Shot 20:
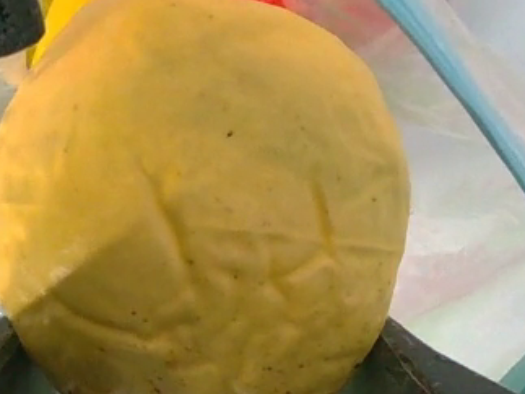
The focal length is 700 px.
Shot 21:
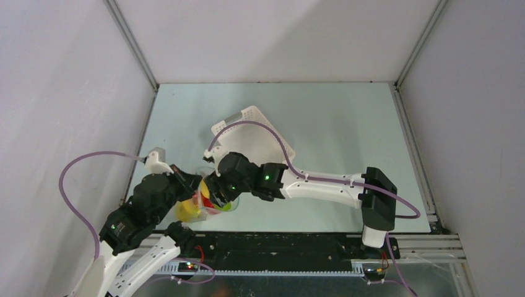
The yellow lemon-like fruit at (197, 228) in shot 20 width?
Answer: 6.7 cm
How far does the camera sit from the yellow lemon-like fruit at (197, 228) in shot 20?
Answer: 9.4 cm
